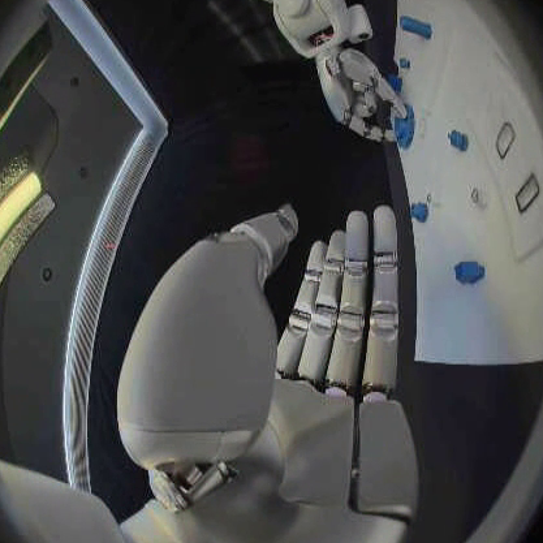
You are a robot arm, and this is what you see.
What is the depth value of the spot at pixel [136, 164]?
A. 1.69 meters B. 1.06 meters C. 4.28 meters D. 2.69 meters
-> B
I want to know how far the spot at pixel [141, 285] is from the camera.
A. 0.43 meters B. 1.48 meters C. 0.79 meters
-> C
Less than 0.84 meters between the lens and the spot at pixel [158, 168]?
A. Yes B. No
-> B
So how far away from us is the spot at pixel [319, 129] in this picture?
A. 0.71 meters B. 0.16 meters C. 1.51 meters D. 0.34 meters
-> A
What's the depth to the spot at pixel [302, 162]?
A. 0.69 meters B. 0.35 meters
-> A
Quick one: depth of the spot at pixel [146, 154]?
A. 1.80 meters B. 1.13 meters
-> B
